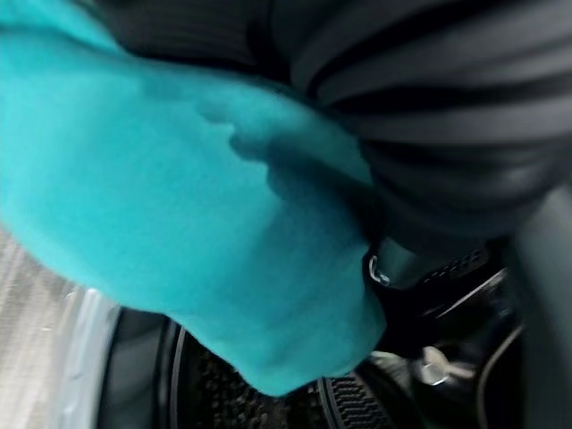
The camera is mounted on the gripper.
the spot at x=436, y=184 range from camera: 0.064 m
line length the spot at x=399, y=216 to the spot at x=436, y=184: 0.014 m
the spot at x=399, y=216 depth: 0.076 m
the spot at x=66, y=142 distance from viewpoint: 0.075 m
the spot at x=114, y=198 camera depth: 0.082 m
